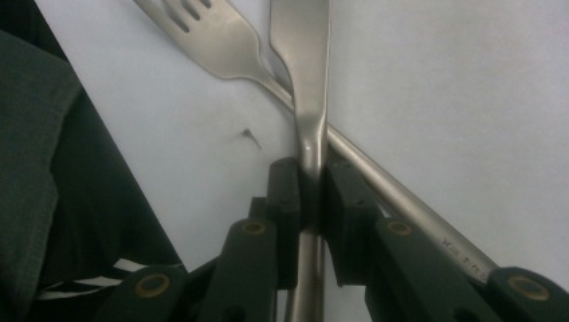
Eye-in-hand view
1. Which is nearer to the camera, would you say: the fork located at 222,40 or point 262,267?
point 262,267
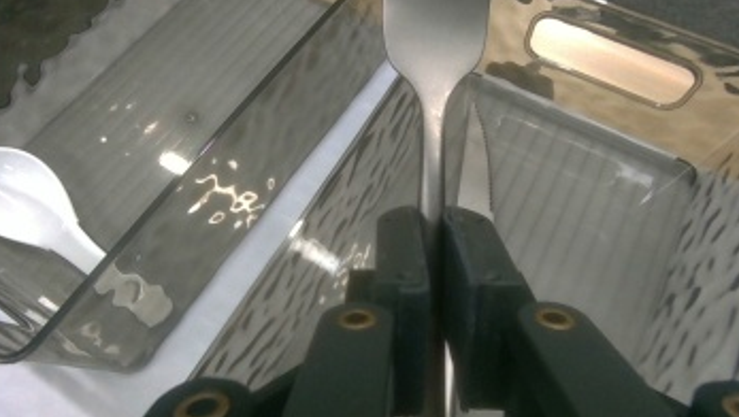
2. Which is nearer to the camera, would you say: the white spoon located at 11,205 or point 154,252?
point 154,252
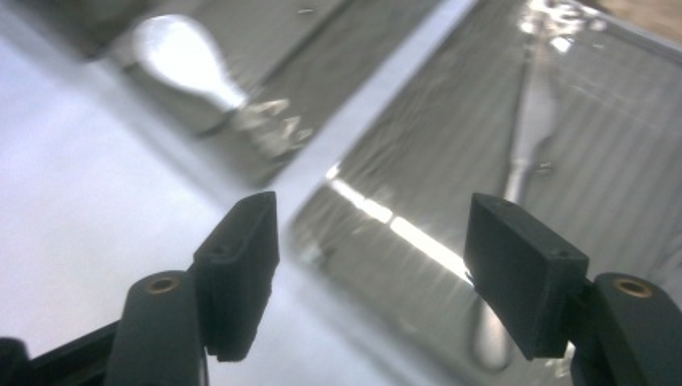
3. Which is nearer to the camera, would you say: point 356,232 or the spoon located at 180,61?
point 356,232
